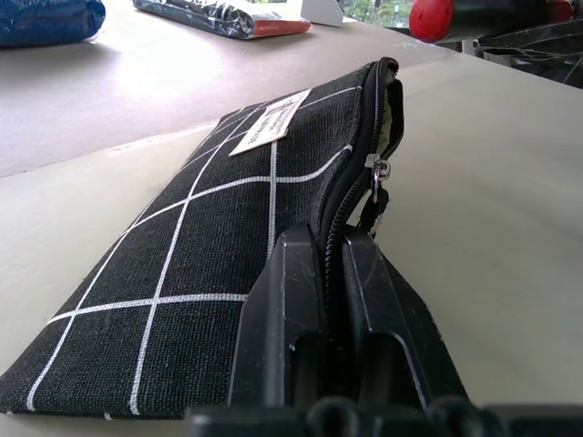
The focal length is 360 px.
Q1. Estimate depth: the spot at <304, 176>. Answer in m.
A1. 0.120

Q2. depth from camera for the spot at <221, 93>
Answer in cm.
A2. 30.9

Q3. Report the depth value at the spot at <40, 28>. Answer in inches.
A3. 12.1

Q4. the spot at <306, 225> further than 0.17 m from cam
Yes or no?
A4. No.

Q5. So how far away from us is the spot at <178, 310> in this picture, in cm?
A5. 9.9

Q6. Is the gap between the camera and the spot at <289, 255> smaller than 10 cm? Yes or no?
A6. Yes.

